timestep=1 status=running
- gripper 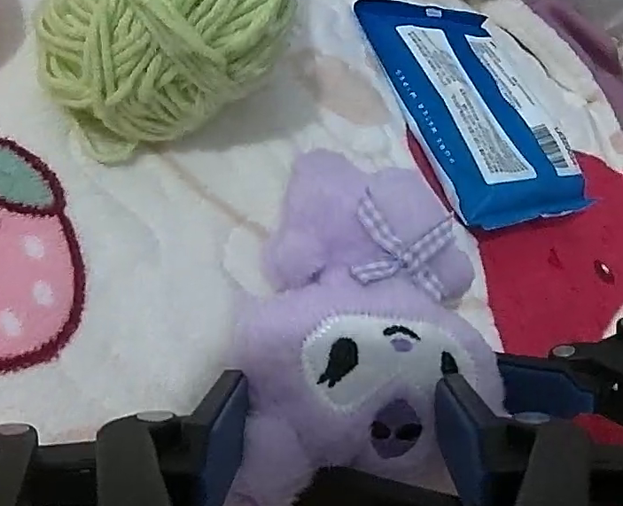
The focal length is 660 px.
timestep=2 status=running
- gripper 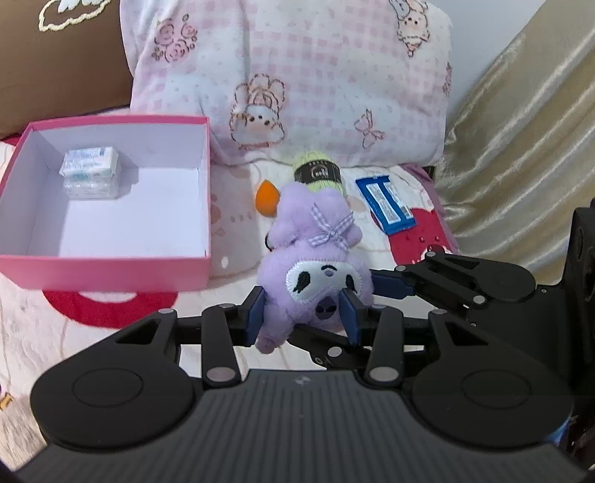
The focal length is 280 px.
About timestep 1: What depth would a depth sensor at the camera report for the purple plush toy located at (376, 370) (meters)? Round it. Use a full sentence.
The camera sees the purple plush toy located at (376, 370) at a depth of 0.15 meters.

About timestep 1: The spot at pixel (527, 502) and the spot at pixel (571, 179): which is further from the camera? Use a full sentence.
Checking the spot at pixel (527, 502) against the spot at pixel (571, 179), the farther from the camera turns out to be the spot at pixel (571, 179).

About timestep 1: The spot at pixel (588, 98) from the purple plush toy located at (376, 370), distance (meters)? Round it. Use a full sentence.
Measured in 3D, the distance from the spot at pixel (588, 98) to the purple plush toy located at (376, 370) is 0.29 meters.

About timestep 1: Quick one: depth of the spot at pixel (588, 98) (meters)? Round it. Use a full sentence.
The z-distance from the camera to the spot at pixel (588, 98) is 0.36 meters.

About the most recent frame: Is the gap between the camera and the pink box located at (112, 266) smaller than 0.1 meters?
nope

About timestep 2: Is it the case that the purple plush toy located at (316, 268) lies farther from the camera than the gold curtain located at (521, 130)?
nope

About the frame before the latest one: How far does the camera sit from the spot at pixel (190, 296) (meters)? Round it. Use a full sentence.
The spot at pixel (190, 296) has a depth from the camera of 0.18 meters.

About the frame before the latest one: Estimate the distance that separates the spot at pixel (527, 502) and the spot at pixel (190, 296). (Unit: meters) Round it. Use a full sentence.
From the spot at pixel (527, 502) to the spot at pixel (190, 296) it is 0.12 meters.

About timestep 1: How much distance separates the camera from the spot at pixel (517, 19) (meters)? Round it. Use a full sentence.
The z-distance from the camera to the spot at pixel (517, 19) is 0.35 meters.

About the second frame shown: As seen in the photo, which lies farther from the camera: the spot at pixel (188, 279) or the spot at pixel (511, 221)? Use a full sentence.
Of the spot at pixel (188, 279) and the spot at pixel (511, 221), the more distant from the viewpoint is the spot at pixel (511, 221).

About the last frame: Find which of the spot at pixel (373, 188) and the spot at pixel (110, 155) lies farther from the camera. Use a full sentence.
Of the two, the spot at pixel (373, 188) and the spot at pixel (110, 155), the farther is the spot at pixel (373, 188).

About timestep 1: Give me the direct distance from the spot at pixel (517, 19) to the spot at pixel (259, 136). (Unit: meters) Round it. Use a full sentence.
distance from the spot at pixel (517, 19) to the spot at pixel (259, 136) is roughly 0.21 meters

